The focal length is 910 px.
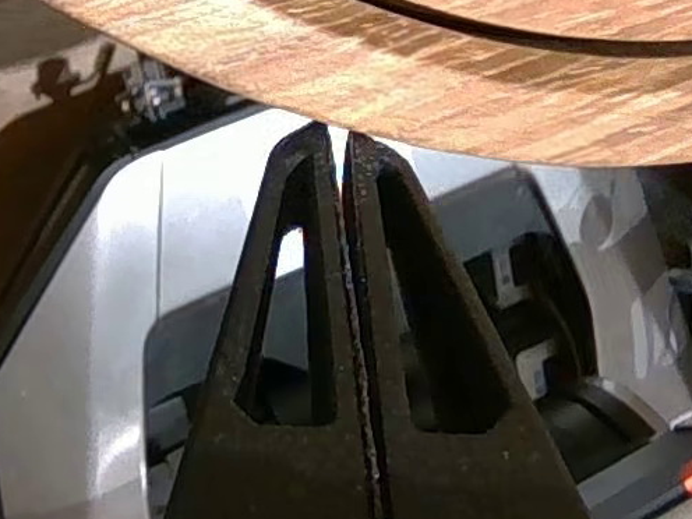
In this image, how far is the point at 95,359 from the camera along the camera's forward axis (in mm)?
524

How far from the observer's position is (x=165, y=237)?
514 millimetres

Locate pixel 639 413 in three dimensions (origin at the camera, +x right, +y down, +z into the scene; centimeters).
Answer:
(15.5, 8.1, 51.0)

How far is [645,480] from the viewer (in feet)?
1.379

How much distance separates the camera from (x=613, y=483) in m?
0.427

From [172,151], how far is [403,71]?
394mm

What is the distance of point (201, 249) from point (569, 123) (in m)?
0.417

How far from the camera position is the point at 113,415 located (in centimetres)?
54.3

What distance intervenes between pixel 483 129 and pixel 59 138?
690 millimetres

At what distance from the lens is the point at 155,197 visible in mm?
503

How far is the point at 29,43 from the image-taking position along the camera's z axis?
2.358 feet

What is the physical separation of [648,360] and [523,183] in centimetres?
20.7

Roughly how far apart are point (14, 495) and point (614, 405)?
35.5 cm

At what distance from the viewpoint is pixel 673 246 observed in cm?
72.2

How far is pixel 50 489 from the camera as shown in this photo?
0.552m

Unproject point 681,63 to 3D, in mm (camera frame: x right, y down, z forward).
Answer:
(46, -27, 128)

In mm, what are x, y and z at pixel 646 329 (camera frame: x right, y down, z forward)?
(231, 52, 737)
